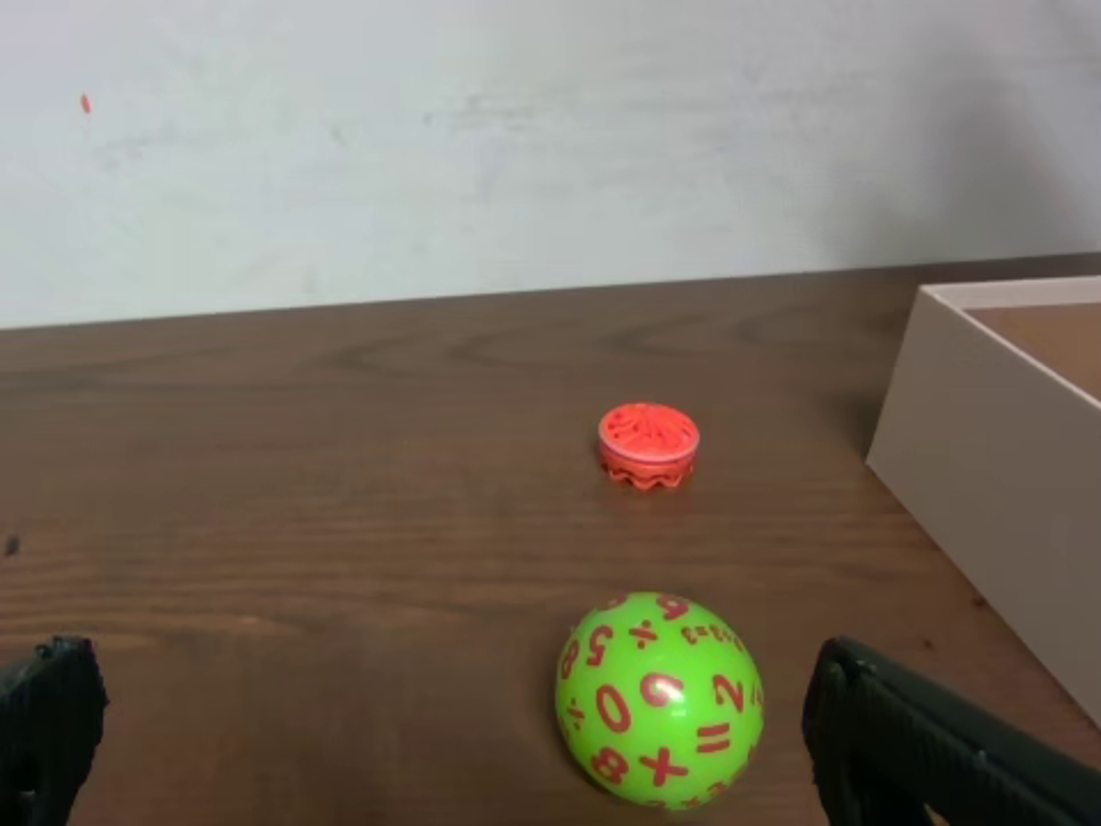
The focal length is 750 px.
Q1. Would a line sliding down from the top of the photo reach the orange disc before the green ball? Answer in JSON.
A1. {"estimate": "yes"}

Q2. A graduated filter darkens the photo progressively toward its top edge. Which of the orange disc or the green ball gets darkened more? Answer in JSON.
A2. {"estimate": "the orange disc"}

